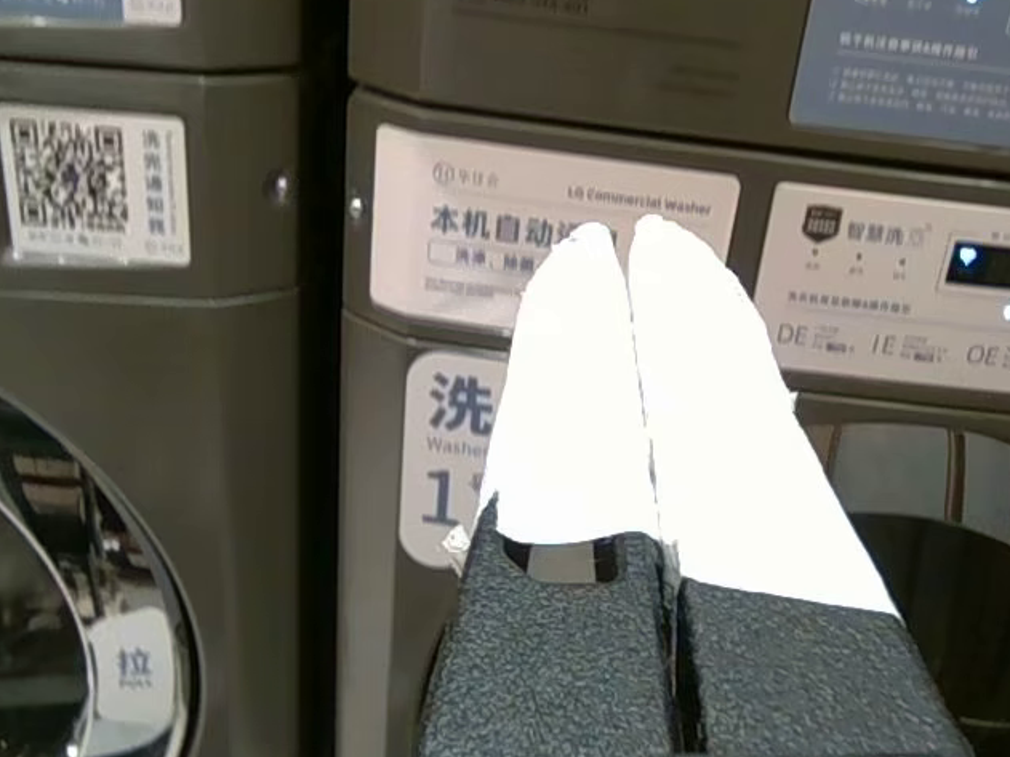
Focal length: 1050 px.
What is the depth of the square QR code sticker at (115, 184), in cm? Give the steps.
True size ≈ 9.8 cm
Edge pixels: (6, 183), (188, 186)
Size in pixels = √((188 - 6)² + (186 - 183)²) = 182 px
Distance from the camera = focal length × true size / size in pixels = 1050 × 9.8 / 182 = 56.5 cm
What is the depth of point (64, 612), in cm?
69.7
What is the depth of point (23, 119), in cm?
55.3
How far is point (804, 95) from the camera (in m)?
0.506
